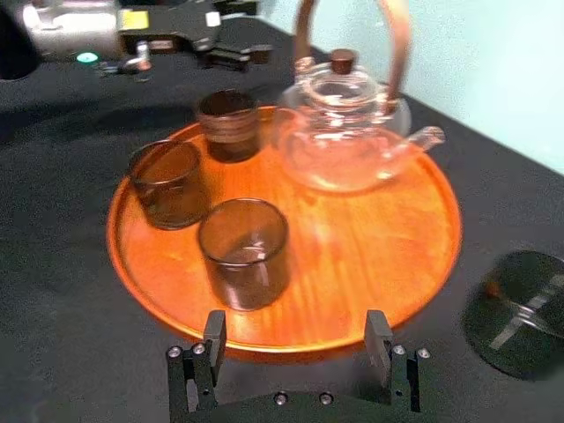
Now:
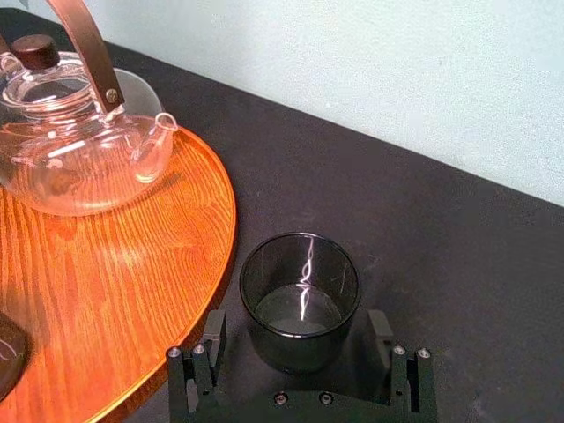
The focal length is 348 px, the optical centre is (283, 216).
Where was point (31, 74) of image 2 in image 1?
[331, 76]
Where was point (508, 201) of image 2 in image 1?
out of view
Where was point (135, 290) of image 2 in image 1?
[366, 259]
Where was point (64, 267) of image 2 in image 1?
[309, 226]
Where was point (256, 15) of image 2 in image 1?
[504, 57]
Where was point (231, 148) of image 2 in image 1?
[446, 168]
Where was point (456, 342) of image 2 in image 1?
out of view
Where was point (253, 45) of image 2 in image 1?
[487, 83]
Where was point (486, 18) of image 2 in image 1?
out of view
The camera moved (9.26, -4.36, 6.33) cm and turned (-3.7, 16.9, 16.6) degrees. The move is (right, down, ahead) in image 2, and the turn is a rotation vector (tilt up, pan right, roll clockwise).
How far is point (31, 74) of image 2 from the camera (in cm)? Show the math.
In image 1: (331, 76)
Lens distortion: small
Without the rotation = (331, 76) rotated by (3.7, -16.9, -16.6) degrees = (181, 53)
Parallax in x = 181 − 31 = 150 px
Pixels from centre = 181 − 283 = -102 px
Depth = (focal length × move right − pixels from centre × move ahead) / parallax = (348 × 9.26 − (-102) × 6.33) / 150 = (3222.48 − (-645.66)) / 150 = 3868.14 / 150 = 25.8 cm
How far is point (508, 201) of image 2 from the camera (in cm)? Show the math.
In image 1: out of view, so can't triangulate
Depth ≈ 30.5 cm
